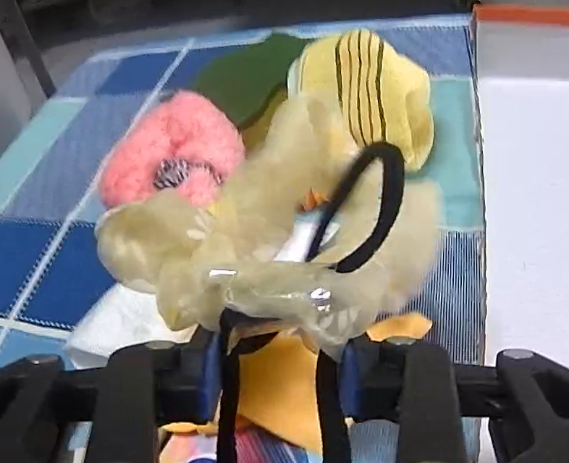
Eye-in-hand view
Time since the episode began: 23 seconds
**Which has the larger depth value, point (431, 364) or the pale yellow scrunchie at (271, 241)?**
pale yellow scrunchie at (271, 241)

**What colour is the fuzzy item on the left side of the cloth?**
The fuzzy item is pink.

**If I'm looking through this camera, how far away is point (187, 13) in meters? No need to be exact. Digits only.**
1.44

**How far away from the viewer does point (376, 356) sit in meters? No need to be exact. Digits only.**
0.10

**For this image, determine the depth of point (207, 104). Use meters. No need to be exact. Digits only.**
0.27

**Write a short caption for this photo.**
Gripper with a scrunchie above a checked cloth

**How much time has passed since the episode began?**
23 seconds have passed since the episode began.

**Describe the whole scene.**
A black gripper reaches in from the bottom of the view, with a shiny, pale, ruffled scrunchie and a black loop at its jaws. Below and behind it, several soft fabric items in different colours lie on a patchwork-style checked cloth. A white surface with an orange edge is on the right.

